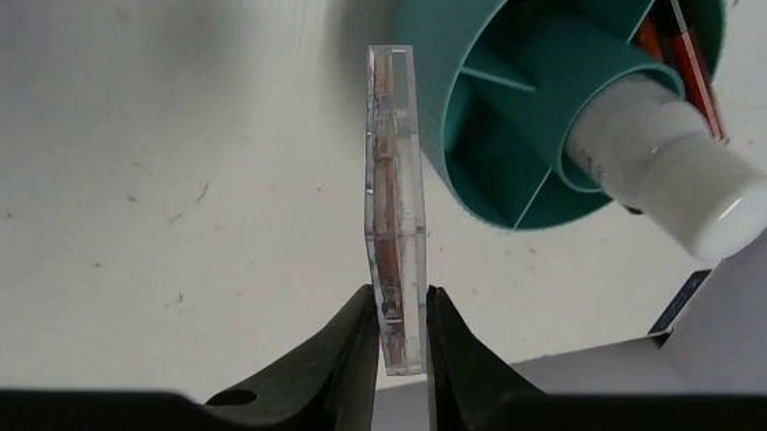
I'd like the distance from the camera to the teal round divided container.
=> About 24.2 centimetres.
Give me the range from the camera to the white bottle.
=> About 19.3 centimetres.
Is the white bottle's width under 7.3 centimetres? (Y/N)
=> Y.
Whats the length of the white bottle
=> About 7.6 centimetres.
